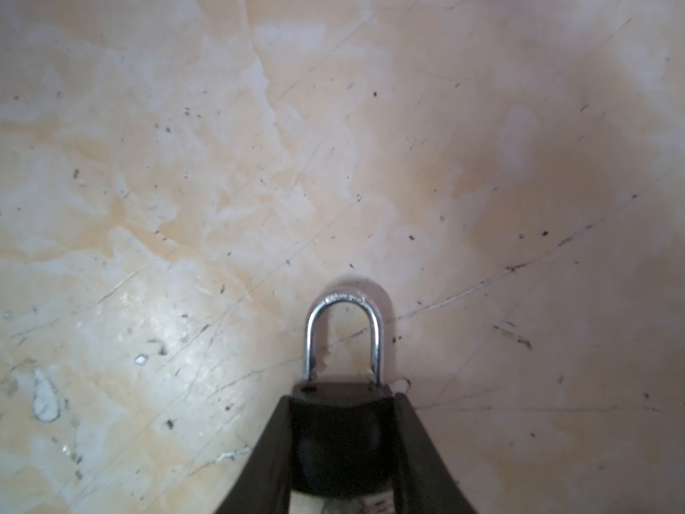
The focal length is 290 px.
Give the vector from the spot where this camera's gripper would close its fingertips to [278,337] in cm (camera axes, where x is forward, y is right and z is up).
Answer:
(0.4, -1.9, 2.3)

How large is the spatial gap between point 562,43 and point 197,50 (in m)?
0.13

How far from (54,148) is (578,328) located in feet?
0.63

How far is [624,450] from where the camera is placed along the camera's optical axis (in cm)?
10.8

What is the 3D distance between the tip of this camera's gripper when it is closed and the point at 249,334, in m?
0.04

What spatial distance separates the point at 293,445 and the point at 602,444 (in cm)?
11.2

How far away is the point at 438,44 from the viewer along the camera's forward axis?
0.10 m

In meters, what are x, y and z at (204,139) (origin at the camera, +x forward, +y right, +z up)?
(0.098, -0.048, 0.038)

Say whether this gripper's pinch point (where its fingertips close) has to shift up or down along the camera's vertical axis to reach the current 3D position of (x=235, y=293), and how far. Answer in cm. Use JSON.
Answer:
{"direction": "up", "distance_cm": 3.7}

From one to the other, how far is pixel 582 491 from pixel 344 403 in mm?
97

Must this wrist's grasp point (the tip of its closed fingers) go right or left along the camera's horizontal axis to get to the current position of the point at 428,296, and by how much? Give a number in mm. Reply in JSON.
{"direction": "right", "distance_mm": 34}

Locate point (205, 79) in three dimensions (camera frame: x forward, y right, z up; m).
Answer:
(0.098, -0.048, 0.058)

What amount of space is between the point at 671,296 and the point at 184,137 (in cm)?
18.6

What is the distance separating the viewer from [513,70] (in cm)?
10.6

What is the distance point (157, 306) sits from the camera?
9.7 centimetres

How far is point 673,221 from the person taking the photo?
0.11 m

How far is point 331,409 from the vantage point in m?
0.08

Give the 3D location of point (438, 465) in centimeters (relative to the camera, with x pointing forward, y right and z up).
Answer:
(6.6, 2.1, -4.4)

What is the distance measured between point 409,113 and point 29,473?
17.1 centimetres

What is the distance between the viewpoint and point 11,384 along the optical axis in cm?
9.3

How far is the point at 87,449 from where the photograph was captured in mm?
95

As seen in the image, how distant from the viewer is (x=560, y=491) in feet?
0.35
